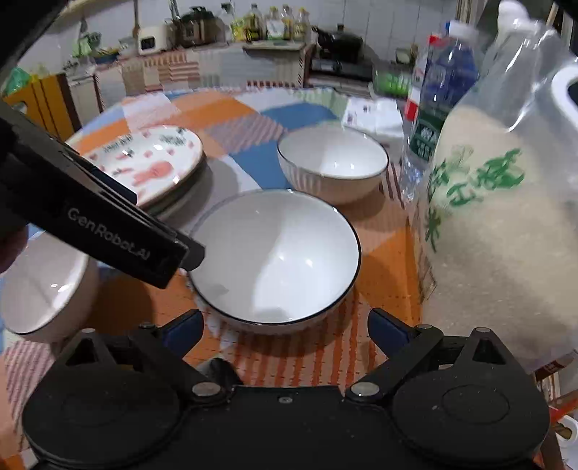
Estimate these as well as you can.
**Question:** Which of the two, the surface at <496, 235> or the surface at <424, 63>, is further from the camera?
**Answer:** the surface at <424, 63>

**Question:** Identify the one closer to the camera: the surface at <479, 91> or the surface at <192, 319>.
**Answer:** the surface at <192, 319>

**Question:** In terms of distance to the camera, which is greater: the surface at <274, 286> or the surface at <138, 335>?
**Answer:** the surface at <274, 286>

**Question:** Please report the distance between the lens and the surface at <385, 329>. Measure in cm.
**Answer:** around 11.1cm

